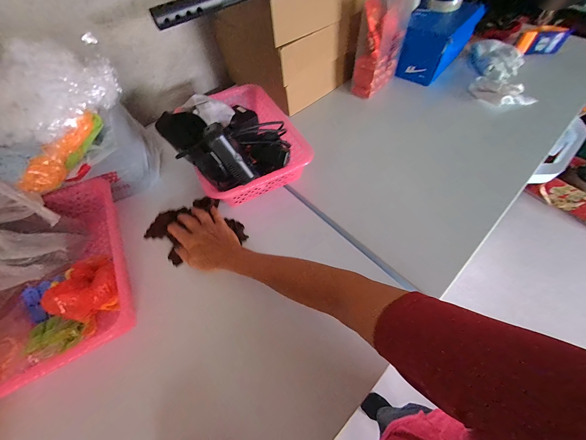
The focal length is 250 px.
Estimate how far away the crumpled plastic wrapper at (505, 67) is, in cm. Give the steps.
Opposite edges: (470, 45), (536, 102)
Physical size ≈ 24.1 cm
Size in the image = √((536 − 470)² + (102 − 45)²) = 87 px
Depth = focal length × physical size ÷ size in the image = 250 × 24.1 ÷ 87 = 69.3 cm
